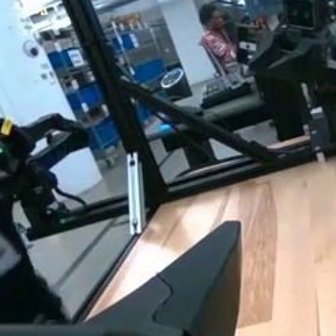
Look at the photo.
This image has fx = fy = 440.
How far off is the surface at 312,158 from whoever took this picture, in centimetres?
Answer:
It's about 74.1 cm away.
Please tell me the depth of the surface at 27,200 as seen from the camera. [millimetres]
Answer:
Depth: 837 mm.
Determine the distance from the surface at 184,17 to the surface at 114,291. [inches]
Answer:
I get 155.7 in.
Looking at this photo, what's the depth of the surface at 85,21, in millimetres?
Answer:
About 756 mm.
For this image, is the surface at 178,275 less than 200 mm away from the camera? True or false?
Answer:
True.
